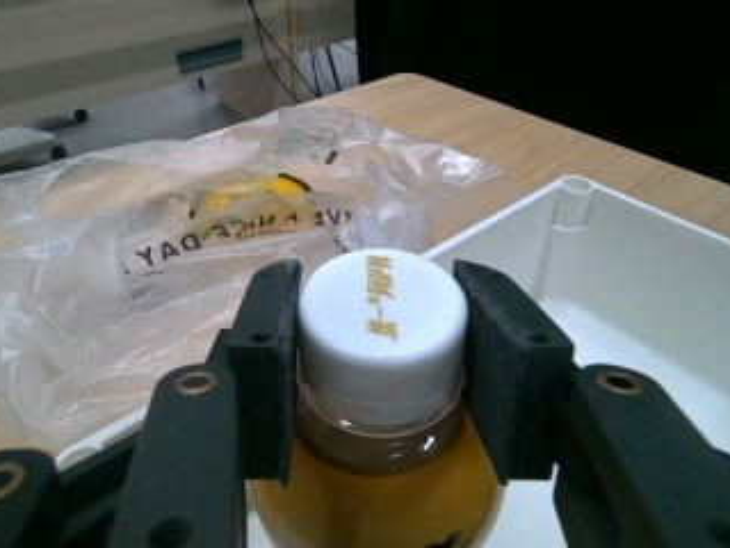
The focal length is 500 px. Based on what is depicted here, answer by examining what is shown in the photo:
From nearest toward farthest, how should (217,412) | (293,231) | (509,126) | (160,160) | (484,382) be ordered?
1. (217,412)
2. (484,382)
3. (160,160)
4. (293,231)
5. (509,126)

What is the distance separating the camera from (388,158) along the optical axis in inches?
13.43

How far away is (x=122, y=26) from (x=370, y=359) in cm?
147.7

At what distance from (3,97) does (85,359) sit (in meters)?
1.32

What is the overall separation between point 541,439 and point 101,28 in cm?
147.9

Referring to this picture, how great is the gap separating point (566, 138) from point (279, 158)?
32.3cm

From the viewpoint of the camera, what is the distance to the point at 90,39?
1199 millimetres

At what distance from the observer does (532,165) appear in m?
0.47

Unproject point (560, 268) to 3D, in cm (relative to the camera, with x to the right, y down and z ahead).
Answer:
(11.9, -0.4, 31.5)

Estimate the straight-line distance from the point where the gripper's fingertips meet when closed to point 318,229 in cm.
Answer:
25.5

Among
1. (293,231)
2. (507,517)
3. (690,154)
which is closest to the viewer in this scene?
(507,517)

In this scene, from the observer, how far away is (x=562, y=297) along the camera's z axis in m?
0.33

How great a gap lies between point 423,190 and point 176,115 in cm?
191.3

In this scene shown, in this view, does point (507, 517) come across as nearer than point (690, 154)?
Yes

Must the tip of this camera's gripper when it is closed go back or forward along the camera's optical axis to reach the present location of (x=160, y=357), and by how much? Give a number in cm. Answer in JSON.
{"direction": "forward", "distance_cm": 6.2}

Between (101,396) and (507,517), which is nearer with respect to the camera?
(101,396)

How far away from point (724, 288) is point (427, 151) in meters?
0.18

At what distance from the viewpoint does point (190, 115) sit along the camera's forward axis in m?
1.96

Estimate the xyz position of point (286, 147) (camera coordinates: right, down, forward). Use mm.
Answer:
(-55, -88, 340)

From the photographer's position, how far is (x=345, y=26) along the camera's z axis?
1.69 m

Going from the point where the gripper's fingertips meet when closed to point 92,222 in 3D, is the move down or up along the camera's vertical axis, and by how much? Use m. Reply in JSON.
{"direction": "up", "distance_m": 0.038}

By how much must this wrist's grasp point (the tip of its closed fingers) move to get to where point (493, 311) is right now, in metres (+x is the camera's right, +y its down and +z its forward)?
(0.020, -0.002, -0.033)

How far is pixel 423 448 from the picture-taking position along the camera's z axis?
8.0cm

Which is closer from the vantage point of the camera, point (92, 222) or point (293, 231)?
point (92, 222)

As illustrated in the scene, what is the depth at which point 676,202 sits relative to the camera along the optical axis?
43.4cm

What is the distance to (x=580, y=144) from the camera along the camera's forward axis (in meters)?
0.51

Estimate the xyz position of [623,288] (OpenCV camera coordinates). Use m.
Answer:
(0.147, 0.008, 0.295)
